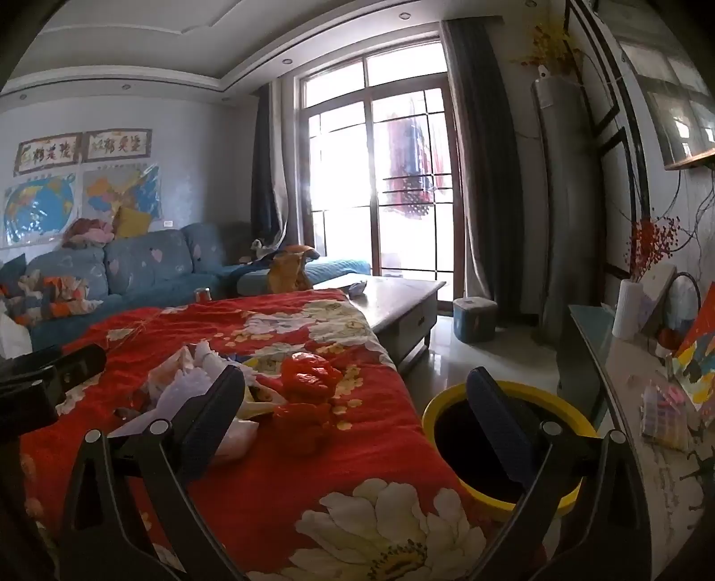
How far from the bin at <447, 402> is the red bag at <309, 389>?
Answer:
about 21 centimetres
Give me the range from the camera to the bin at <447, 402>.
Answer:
about 36 centimetres
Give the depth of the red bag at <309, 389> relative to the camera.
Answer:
about 27 centimetres
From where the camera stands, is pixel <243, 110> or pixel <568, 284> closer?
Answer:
pixel <568, 284>
